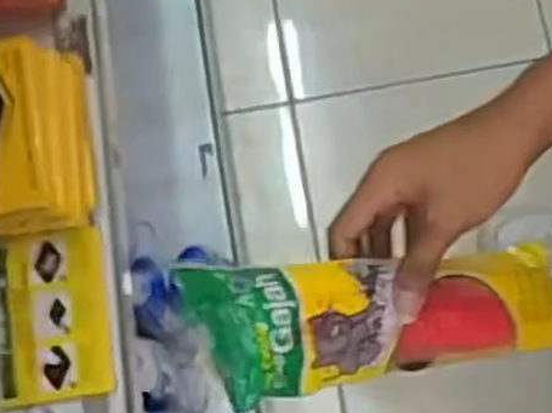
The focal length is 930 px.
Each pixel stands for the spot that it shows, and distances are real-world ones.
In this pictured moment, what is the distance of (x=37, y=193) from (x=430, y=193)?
0.40m

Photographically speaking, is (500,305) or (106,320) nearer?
(500,305)

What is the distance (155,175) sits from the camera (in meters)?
1.27

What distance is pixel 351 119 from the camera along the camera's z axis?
139.9 cm

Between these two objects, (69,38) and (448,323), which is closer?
(448,323)

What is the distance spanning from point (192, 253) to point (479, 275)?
0.57m

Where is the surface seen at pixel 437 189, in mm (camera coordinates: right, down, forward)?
(87, -9, 498)

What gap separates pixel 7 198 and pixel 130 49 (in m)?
0.56

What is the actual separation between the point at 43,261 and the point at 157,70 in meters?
0.54

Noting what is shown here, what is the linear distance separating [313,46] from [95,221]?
23.37 inches

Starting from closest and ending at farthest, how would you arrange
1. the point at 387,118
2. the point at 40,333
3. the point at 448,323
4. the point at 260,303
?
the point at 260,303
the point at 448,323
the point at 40,333
the point at 387,118

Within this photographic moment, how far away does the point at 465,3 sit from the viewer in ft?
4.26

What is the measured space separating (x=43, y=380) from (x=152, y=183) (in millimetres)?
484

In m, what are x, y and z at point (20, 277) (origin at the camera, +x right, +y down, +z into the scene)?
(-0.222, 0.061, 0.837)

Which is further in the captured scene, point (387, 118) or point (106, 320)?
point (387, 118)

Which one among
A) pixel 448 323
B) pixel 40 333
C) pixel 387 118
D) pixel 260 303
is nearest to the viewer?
pixel 260 303

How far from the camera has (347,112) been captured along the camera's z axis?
139.4cm

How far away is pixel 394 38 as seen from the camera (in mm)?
1337

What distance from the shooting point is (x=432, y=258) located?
513mm

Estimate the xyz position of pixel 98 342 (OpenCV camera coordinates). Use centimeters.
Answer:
(-15.2, 11.6, 82.6)

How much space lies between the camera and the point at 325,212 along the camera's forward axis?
1.44 m

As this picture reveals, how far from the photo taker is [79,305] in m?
0.82

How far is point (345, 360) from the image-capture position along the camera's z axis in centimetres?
50.5
